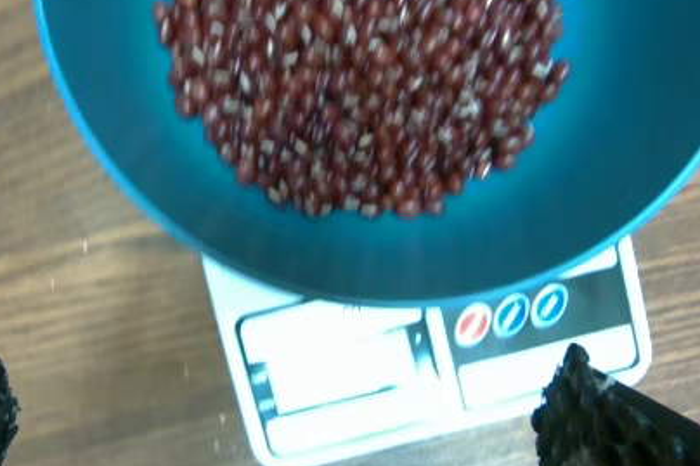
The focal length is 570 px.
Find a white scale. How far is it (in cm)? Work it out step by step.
Location: (361, 380)
Opposite edges: (229, 368), (639, 291)
Size in the image = √((639 − 229)² + (368 − 291)²) = 417 px
Physical size ≈ 15.4 cm
Depth = focal length × physical size ÷ size in the image = 570 × 15.4 ÷ 417 = 21.1 cm
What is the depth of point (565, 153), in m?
0.17
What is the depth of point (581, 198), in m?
0.14
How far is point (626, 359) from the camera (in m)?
0.21
